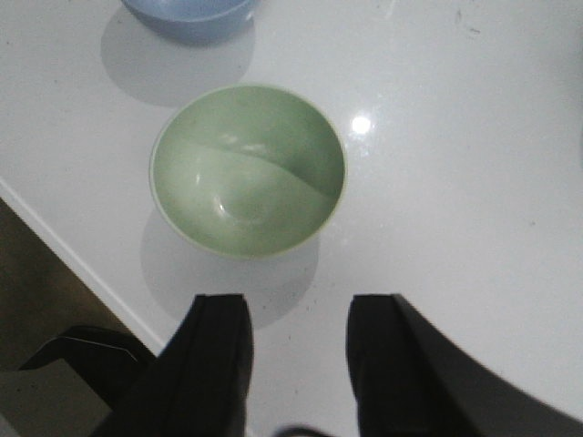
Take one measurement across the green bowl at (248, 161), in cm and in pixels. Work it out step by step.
True size ~ 12.9 cm
Opposite edges: (150, 171), (344, 171)
Apparent size = 344 - 150 = 194 px
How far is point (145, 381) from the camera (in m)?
0.080
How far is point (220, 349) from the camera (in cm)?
8.8
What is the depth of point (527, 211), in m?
0.367
